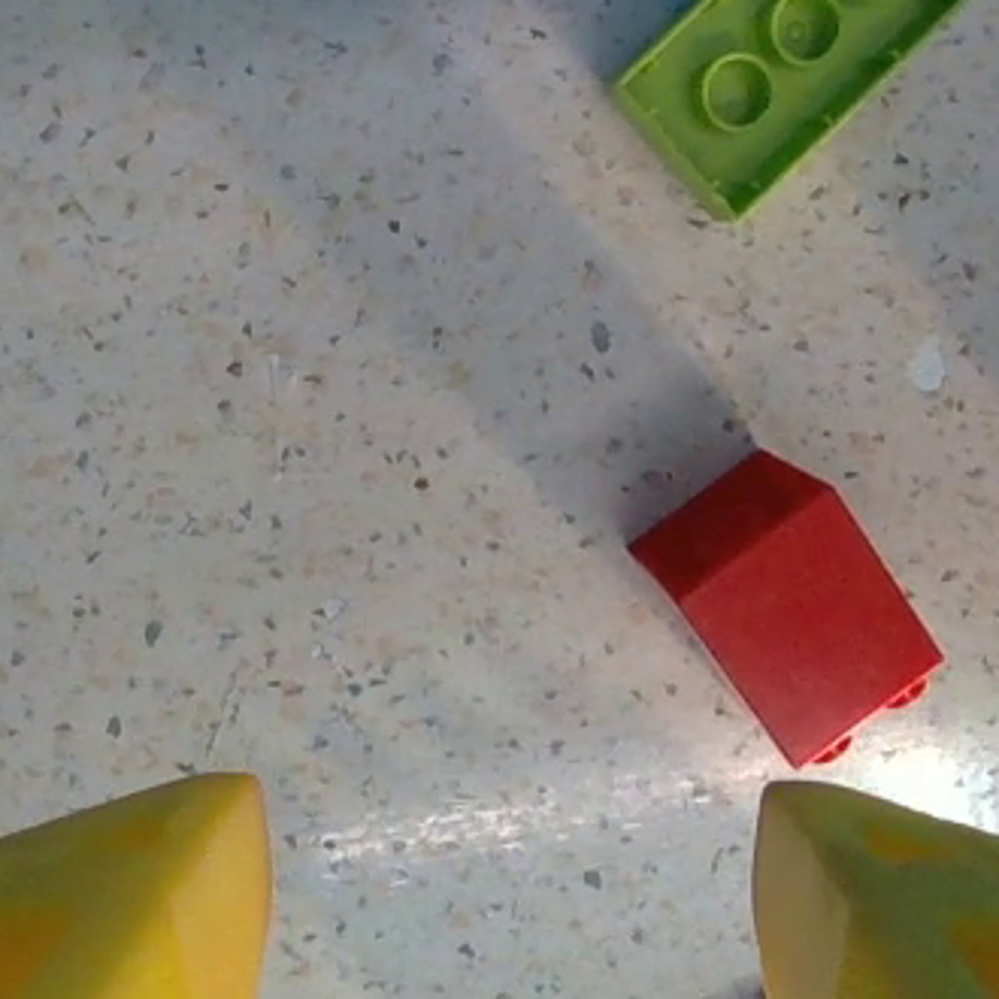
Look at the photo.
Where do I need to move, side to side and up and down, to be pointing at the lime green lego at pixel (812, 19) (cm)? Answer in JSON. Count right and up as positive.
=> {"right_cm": 5.0, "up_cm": 4.2}
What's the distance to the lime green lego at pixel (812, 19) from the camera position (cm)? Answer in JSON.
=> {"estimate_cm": 19.8}
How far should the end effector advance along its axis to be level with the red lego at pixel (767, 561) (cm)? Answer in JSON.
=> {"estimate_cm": 9.2}
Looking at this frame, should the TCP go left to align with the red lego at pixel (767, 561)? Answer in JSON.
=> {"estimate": false}
